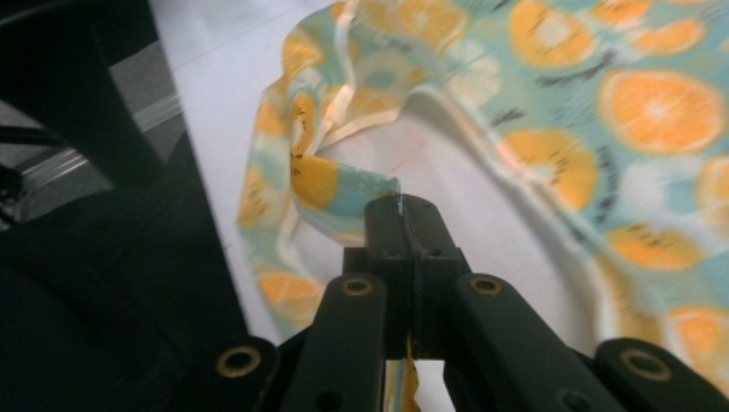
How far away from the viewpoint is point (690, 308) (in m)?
0.135

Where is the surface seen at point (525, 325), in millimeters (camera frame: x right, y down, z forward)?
(26, 20, 61)

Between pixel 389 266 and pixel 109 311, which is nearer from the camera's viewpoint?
pixel 389 266

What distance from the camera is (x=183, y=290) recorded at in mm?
220

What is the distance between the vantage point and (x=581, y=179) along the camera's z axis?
0.540 feet

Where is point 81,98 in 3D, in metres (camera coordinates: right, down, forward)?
(-0.268, -0.102, 0.352)

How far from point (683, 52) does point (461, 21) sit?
4.34 inches

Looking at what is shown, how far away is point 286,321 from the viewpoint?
166 mm

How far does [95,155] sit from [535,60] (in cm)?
43.9

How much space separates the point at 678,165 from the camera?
159 mm

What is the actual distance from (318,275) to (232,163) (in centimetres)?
8.8

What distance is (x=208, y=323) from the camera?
21.1 centimetres

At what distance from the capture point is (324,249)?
0.177 meters

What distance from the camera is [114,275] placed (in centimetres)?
22.4

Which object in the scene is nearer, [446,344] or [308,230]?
[446,344]

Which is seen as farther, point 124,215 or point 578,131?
point 124,215

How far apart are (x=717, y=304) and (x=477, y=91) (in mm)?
133

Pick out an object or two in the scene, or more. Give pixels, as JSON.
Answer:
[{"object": "handle strap", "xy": [332, 184]}]
